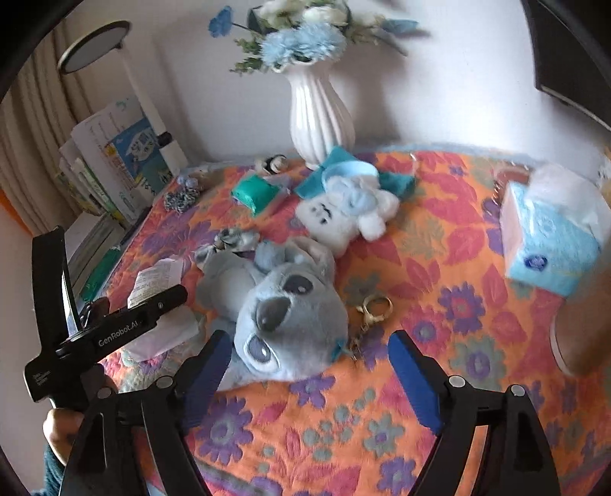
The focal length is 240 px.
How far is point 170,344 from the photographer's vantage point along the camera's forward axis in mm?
191

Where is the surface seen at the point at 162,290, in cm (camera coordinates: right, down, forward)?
(-14.2, 1.9, 19.6)

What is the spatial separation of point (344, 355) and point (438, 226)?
156mm

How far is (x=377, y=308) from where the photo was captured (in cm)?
17.2

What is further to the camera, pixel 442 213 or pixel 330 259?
pixel 442 213

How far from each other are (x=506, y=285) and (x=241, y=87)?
51.4 centimetres

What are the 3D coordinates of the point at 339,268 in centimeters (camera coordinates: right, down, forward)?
(2.7, -0.2, 20.5)

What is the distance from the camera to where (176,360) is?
0.18m

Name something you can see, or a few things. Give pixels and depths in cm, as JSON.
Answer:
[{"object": "grey plush", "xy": [290, 317], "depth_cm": 12.6}]

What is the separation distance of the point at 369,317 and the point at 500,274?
127 mm

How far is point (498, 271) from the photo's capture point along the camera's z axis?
15.7 cm

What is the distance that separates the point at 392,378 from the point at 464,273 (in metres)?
0.11

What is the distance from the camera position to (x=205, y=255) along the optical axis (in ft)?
0.81

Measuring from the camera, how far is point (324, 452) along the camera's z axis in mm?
114

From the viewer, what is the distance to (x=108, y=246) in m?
0.39

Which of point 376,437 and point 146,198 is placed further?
point 146,198

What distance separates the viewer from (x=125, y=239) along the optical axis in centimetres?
38.8

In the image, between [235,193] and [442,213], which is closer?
[442,213]
